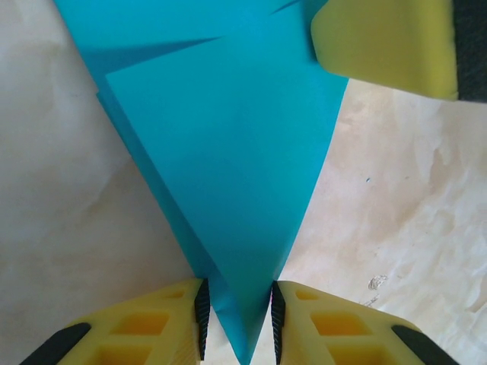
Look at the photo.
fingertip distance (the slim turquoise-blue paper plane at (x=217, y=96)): 6.0 centimeters.
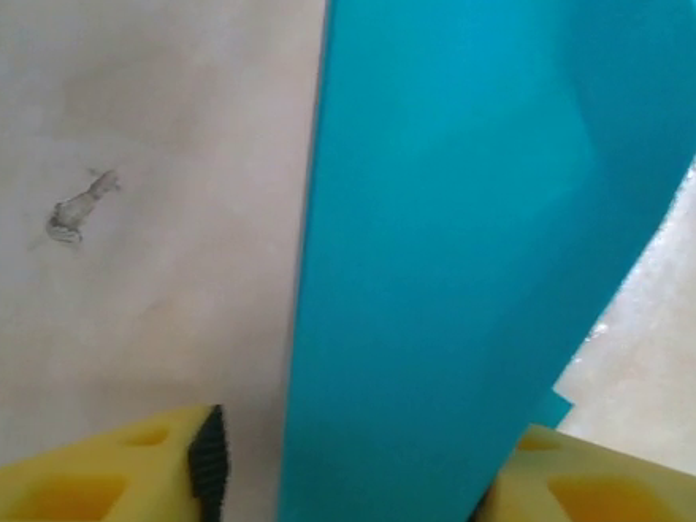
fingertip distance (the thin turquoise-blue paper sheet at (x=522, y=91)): 5.7 centimeters.
